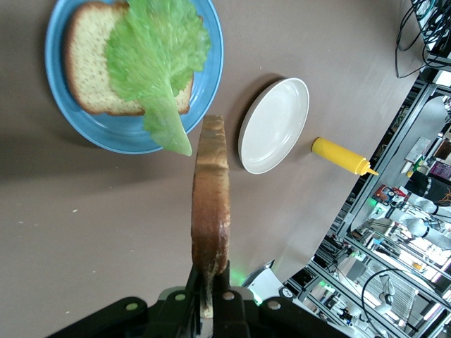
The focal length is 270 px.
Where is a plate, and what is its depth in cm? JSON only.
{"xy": [276, 116], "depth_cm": 55.1}
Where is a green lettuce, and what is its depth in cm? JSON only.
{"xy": [158, 44], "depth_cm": 26.8}
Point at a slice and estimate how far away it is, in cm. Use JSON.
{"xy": [94, 19], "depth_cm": 23.5}
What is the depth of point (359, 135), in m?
1.05
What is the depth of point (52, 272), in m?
0.36
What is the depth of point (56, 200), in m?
0.32
